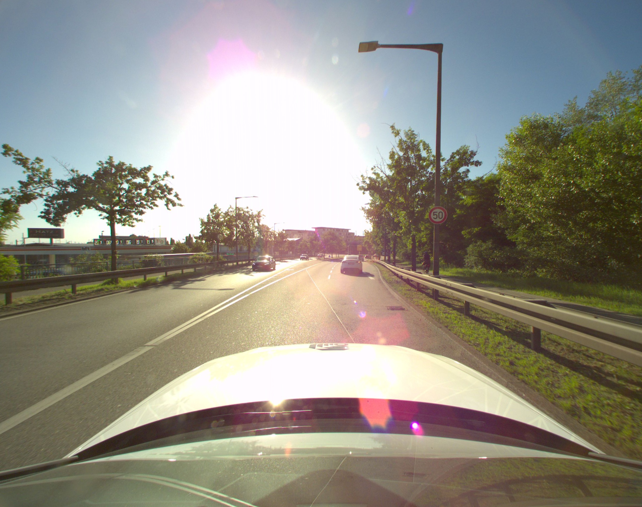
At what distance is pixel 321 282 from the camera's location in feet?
46.2

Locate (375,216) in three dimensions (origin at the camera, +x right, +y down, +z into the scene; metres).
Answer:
(4.75, -3.30, 22.77)

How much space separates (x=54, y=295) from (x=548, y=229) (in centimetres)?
2083

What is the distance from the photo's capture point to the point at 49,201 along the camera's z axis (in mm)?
10120

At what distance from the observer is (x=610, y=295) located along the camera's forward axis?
6.83 meters

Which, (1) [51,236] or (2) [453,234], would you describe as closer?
(2) [453,234]

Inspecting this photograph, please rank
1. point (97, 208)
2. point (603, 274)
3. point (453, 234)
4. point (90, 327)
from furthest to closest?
point (453, 234) > point (97, 208) > point (603, 274) > point (90, 327)

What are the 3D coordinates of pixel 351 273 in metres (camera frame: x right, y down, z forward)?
(2.30, 1.89, 21.35)

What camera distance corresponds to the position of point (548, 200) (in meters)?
9.31

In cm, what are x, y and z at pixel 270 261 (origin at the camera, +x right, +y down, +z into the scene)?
(-572, 95, 2486)

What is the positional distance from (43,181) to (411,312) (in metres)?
14.7

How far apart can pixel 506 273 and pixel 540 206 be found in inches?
234

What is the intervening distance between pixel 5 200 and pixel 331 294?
42.5 feet

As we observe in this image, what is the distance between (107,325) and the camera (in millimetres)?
5343

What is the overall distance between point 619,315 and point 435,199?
708 centimetres

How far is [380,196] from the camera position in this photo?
12900 millimetres

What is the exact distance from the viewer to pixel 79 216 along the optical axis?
39.5 feet

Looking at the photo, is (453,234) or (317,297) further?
(453,234)

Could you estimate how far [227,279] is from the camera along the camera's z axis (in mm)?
15454

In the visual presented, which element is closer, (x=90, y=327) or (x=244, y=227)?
(x=90, y=327)

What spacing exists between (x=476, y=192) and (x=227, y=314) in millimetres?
25039

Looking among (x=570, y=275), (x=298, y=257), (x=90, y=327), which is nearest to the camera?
(x=90, y=327)

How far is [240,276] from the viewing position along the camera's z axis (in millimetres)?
17477
